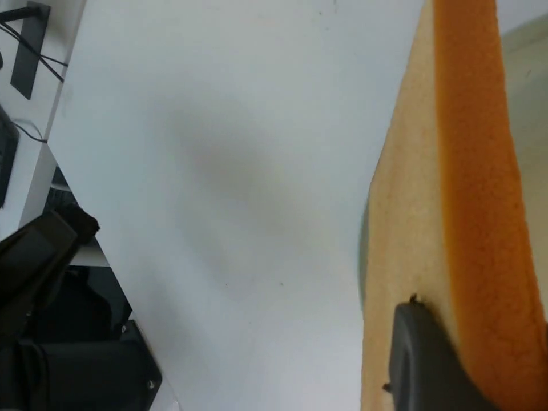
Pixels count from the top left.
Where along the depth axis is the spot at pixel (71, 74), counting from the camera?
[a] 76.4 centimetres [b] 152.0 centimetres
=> a
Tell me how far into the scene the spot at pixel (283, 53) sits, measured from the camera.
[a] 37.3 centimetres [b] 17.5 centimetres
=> a
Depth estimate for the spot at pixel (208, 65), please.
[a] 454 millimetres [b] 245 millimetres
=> a
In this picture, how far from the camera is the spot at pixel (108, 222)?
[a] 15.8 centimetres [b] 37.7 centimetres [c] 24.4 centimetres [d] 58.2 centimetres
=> d
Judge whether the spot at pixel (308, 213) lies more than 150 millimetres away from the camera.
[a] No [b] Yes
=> b
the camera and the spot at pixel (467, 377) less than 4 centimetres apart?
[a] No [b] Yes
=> a
